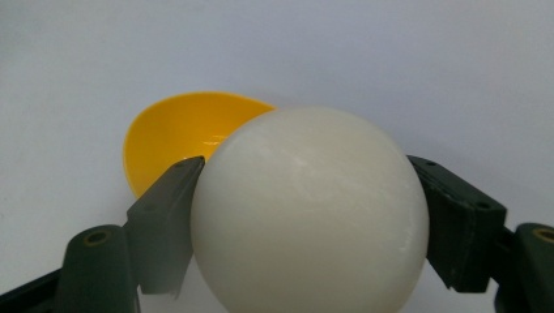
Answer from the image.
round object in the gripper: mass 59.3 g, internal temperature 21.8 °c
Query: camera to the white ball at pixel 311,209 distance pls
Use centimeters. Return JSON.
Result: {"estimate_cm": 6.9}
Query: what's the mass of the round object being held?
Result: 59.3 g
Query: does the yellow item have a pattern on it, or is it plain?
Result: plain, with a glossy look
Query: Is the point at 350,206 nearer the camera than the point at 180,95, or is it the reverse? Return JSON.
Result: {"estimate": "point at 350,206"}
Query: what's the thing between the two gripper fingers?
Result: it's a round, off-white object that looks like a ball.
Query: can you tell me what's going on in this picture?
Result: a dark two-fingered gripper is holding a round off-white object, with a yellow bowl-like item behind it on a pale surface.
